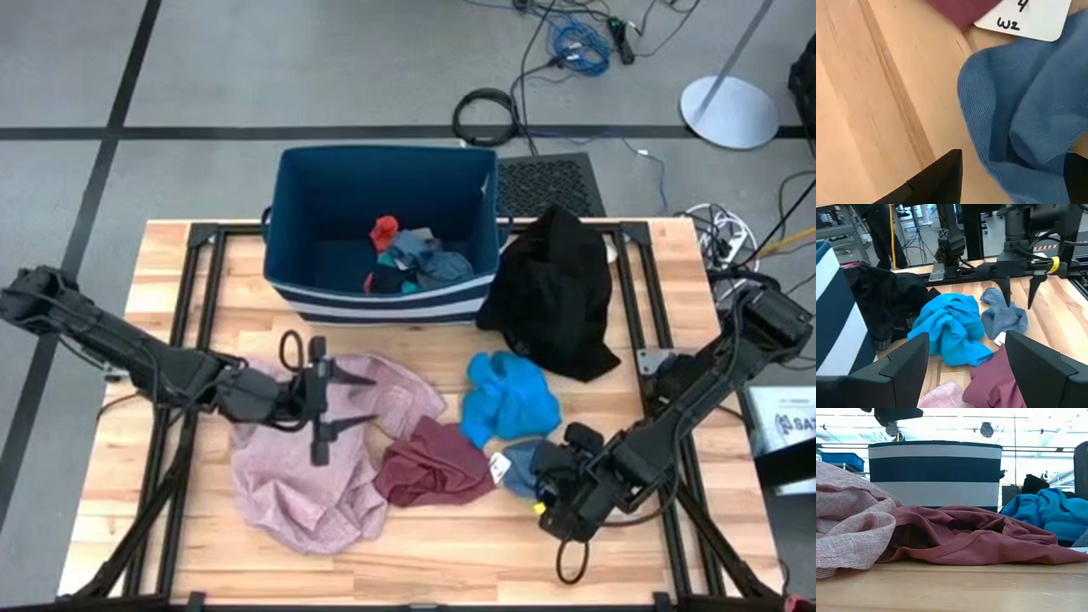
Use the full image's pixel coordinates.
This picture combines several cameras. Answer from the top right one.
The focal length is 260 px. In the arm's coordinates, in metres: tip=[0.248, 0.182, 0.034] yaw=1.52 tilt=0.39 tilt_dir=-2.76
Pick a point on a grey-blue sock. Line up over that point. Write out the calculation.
Grey-blue sock: pixel (1078, 108)
Going straight down, the gripper lands at: (1020, 154)
Gap right in the picture ≈ 0.028 m
Gap up in the picture ≈ 0.023 m
Picture right, in the arm's axes = (cos(yaw), sin(yaw)) = (cos(1.52), sin(1.52)) = (0.051, 0.999)
Picture up, in the arm's axes = (-sin(yaw), cos(yaw)) = (-0.999, 0.051)
Move = gap right · picture right + gap up · picture up = 0.028 · (0.051, 0.999) + 0.023 · (-0.999, 0.051) = (-0.022, 0.029) m
New position = tip + move = (0.248, 0.182) + (-0.022, 0.029) = (0.226, 0.211) m
Length of the move = √((-0.022)² + 0.029²) = 0.036 m
Lined up before moving (within 0.02 m)? 0.036 ≥ 0.02, so no
